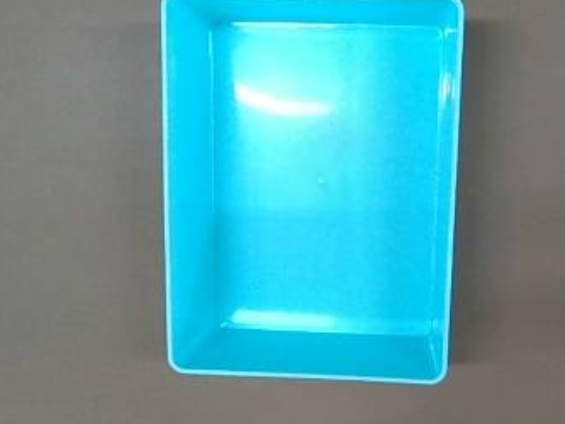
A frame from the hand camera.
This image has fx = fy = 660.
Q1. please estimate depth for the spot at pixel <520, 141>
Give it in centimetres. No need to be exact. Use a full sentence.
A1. The estimated depth of the spot at pixel <520, 141> from the camera is 60 cm.

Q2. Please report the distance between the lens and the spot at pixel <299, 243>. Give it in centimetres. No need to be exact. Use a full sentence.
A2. The spot at pixel <299, 243> has a depth from the camera of 66 cm.

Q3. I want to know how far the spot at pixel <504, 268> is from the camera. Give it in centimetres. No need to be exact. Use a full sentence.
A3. The spot at pixel <504, 268> sits 62 cm from the camera.

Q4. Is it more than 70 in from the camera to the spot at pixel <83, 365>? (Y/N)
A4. N

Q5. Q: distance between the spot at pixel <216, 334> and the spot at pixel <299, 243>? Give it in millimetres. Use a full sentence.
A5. The distance of the spot at pixel <216, 334> from the spot at pixel <299, 243> is about 122 mm.

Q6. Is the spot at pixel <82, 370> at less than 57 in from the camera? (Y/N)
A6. Y

